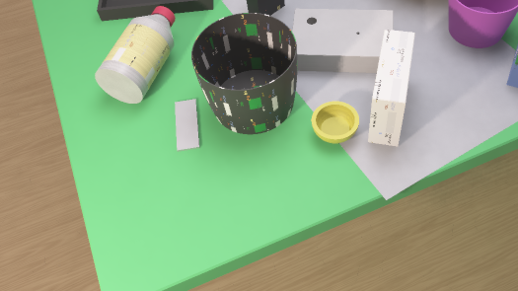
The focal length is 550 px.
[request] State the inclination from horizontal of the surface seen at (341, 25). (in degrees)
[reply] Roughly 0°.
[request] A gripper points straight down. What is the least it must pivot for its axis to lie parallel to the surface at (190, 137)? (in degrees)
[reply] Roughly 90°.
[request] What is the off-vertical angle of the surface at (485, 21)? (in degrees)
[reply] Roughly 6°.
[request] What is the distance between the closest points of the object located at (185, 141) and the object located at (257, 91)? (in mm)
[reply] Roughly 20 millimetres.
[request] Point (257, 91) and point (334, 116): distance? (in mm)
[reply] Roughly 119 millimetres.
